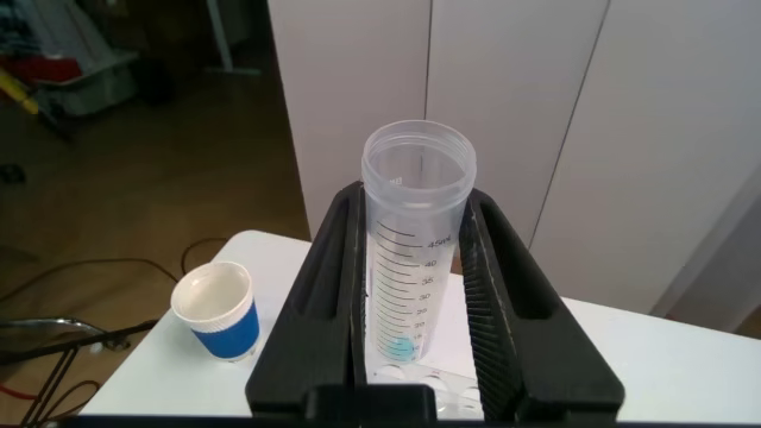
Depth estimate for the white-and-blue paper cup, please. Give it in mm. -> 398 mm.
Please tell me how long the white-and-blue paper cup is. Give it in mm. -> 100 mm.
